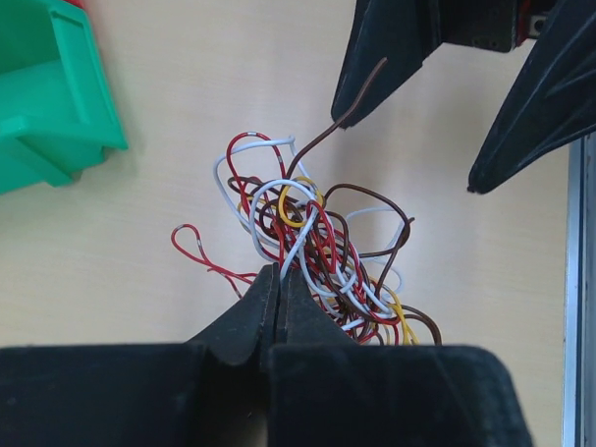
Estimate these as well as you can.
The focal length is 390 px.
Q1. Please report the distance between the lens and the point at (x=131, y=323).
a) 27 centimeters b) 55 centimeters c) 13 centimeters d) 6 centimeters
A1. a

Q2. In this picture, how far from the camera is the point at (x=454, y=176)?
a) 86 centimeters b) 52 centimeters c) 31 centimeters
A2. c

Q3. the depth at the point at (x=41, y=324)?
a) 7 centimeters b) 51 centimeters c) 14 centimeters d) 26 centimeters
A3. d

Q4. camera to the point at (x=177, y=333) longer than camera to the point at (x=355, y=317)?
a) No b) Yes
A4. b

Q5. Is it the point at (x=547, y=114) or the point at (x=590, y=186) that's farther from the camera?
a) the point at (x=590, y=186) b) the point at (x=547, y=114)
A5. a

